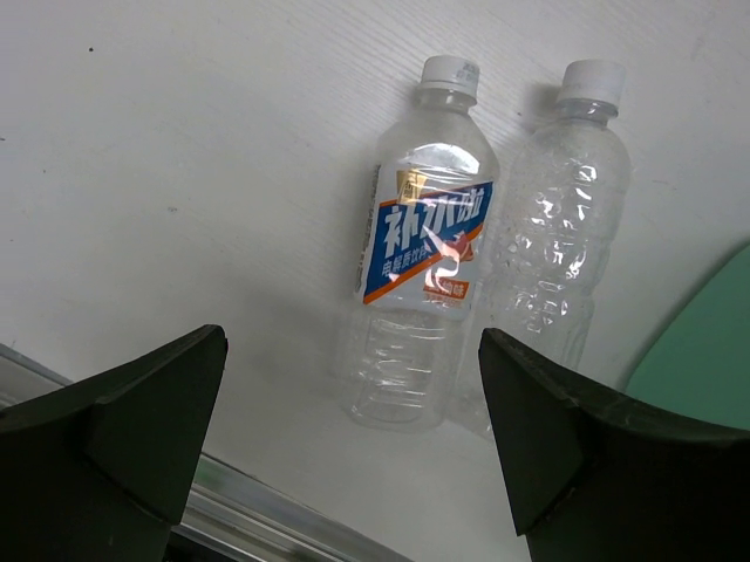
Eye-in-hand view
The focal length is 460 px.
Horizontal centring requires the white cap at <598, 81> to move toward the left.
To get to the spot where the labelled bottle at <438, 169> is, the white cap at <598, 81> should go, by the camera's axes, 8.3 cm to the left, 4.8 cm down and 1.4 cm back.
